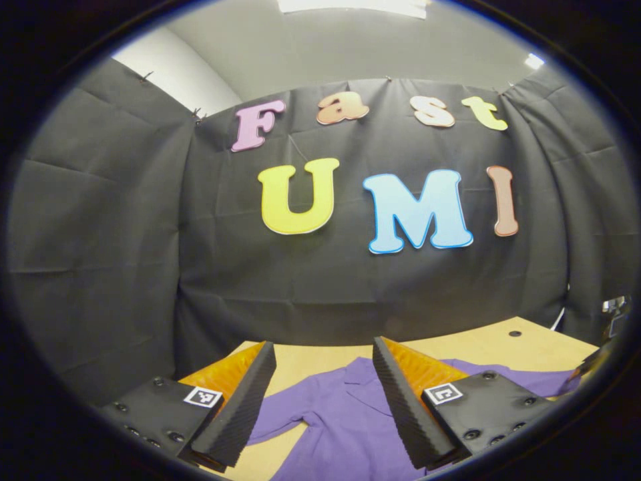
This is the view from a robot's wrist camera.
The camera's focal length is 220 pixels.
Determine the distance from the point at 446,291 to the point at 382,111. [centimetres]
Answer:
roughly 97.7 centimetres
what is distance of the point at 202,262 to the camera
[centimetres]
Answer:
It's roughly 94.9 centimetres from the lens.
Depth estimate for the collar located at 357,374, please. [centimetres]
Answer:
About 48.4 centimetres.
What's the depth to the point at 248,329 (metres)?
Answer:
0.852 metres, roughly.
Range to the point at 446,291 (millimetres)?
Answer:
Around 691 millimetres.
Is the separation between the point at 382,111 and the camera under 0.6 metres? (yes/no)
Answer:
no
